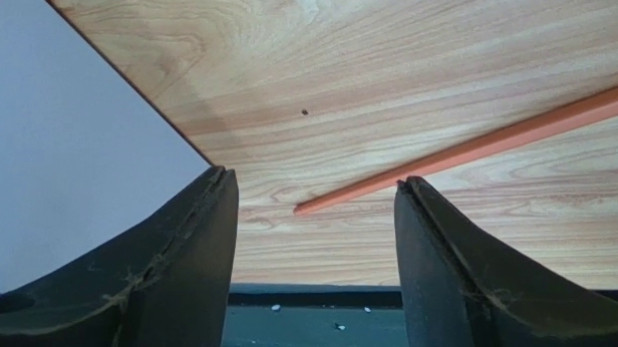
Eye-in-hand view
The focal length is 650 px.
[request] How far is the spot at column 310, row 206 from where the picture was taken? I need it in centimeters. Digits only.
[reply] 30.4
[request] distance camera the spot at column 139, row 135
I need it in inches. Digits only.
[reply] 11.2
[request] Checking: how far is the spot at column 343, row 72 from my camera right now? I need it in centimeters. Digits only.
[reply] 22.9
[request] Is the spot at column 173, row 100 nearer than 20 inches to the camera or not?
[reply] yes
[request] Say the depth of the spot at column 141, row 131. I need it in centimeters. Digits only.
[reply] 28.7
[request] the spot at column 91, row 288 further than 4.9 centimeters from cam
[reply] yes
